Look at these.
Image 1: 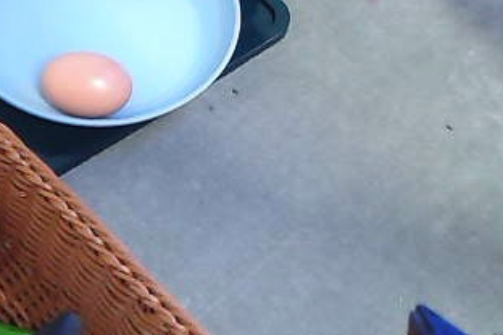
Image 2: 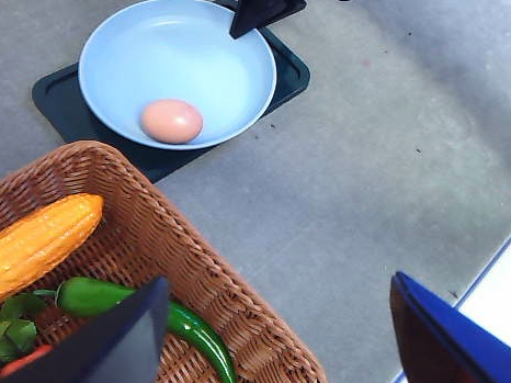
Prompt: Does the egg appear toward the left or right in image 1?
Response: left

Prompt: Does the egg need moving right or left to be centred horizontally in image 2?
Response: right

